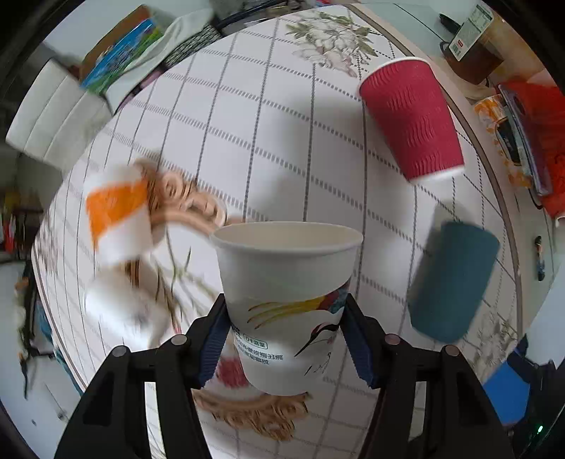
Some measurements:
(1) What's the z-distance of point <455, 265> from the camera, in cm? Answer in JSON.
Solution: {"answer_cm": 14.3}
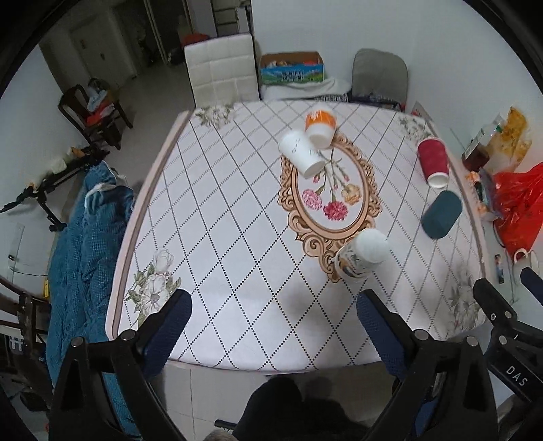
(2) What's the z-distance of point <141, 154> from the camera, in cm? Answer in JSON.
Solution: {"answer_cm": 156.7}
